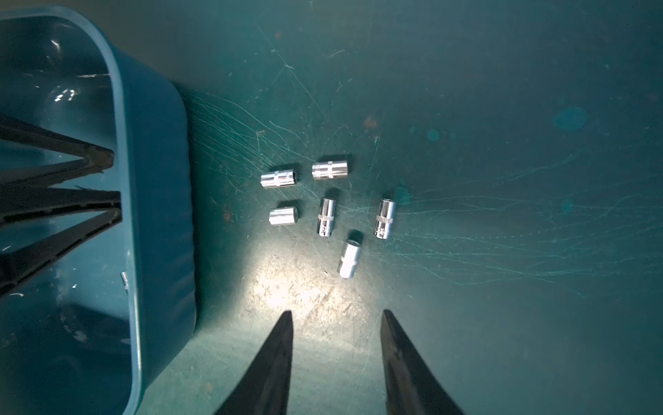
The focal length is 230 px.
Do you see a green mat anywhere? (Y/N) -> Y.
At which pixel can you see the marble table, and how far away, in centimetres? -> Not visible.
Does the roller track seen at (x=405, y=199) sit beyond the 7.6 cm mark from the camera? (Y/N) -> Not found.
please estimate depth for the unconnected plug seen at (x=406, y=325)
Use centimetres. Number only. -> Not visible.
